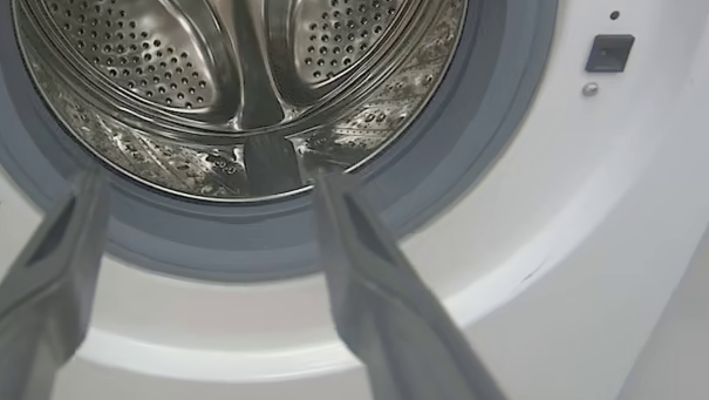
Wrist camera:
camera to the spot at (602, 242) distance pls
In centimeters, please. Write numbers in words.
Answer:
Forty-two centimetres.
Depth-wise, the spot at (285, 387) or the spot at (75, 58): which comes first?
Answer:
The spot at (285, 387).
Between the spot at (200, 73) and the spot at (502, 61), which is further from where the shot was taken?
Answer:
The spot at (200, 73).
How distant is the spot at (281, 54) from the spot at (502, 61)? In centimeters, please. Write numbers in words.
Answer:
Forty-three centimetres.
If I drew a straight line from the spot at (464, 257) to the spot at (285, 387), how long would it be? In centimeters, please. Write numbers in words.
Answer:
Seventeen centimetres.
What is the depth value of the spot at (281, 54)? In centimeters, please. Write numbers in words.
Answer:
Seventy-three centimetres.
Find the depth of the spot at (464, 257). In centimeters, please. Write numbers in words.
Answer:
Forty-four centimetres.
distance the spot at (75, 58) and the spot at (200, 73)
In centimeters, please. Write numbers in words.
Answer:
Sixteen centimetres.
